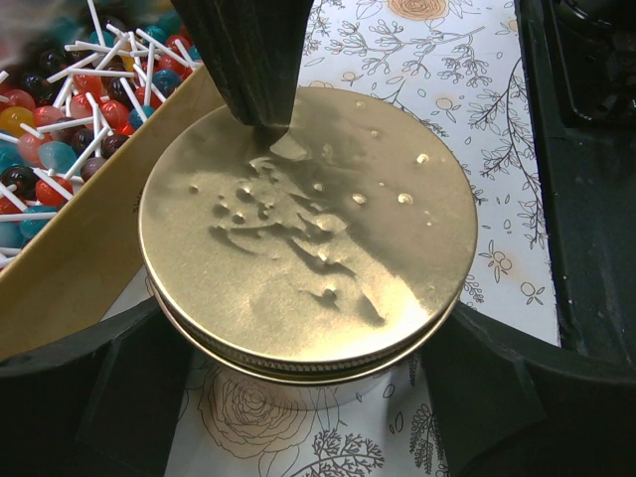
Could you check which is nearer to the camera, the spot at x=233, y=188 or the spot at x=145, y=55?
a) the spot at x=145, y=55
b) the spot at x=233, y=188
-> b
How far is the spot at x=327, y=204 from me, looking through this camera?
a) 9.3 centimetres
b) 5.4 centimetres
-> a
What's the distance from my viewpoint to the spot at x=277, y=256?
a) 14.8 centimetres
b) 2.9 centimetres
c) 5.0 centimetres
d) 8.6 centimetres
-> d
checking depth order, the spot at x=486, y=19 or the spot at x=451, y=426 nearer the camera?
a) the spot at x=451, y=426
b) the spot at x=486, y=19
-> a
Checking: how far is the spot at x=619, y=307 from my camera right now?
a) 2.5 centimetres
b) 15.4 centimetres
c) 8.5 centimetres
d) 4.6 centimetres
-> b
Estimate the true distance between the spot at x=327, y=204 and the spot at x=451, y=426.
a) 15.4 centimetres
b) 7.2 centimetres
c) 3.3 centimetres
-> b
